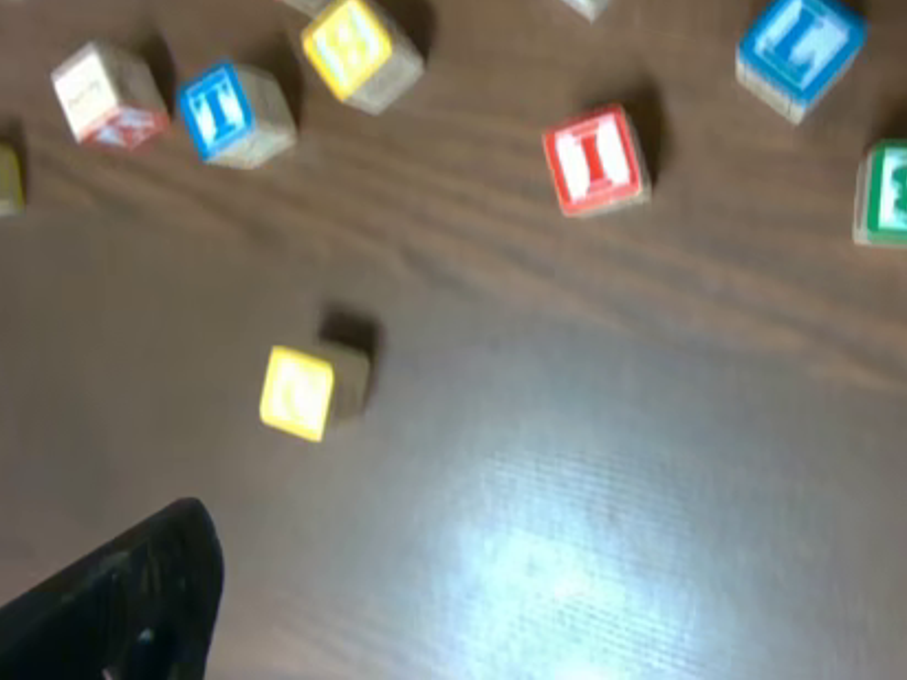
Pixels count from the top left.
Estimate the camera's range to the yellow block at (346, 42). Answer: ~10.9 inches.
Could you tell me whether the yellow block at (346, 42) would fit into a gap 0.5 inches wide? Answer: No.
